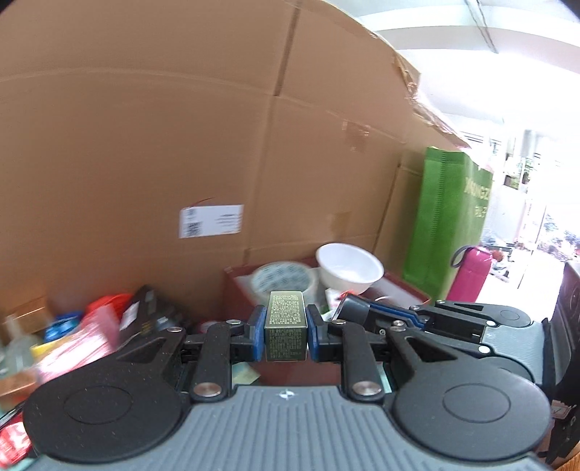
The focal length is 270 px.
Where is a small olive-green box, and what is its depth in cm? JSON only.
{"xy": [285, 324], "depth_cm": 11.3}
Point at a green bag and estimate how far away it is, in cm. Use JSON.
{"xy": [446, 221], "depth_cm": 51.0}
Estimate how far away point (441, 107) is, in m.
2.331
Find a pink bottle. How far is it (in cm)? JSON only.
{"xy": [471, 272], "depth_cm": 42.1}
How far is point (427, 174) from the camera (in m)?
0.522
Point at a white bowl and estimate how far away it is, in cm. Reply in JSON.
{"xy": [349, 266], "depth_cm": 50.2}
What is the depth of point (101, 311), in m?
0.257
